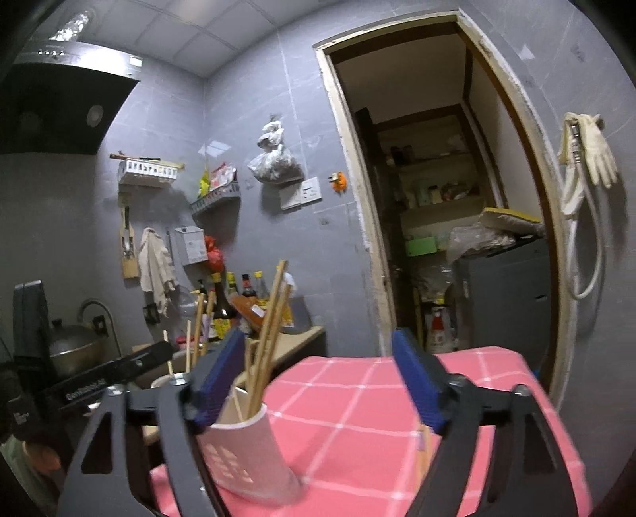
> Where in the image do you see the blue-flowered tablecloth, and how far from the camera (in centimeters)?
No blue-flowered tablecloth in view, so I can't say.
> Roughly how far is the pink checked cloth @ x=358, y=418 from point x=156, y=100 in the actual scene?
The distance separating the pink checked cloth @ x=358, y=418 and point x=156, y=100 is roughly 151.4 cm.
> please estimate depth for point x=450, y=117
Along the camera's viewing axis, point x=450, y=117 is 163.1 cm out.
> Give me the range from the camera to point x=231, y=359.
Seen from the camera, point x=231, y=359 lies at a depth of 9.8 cm.
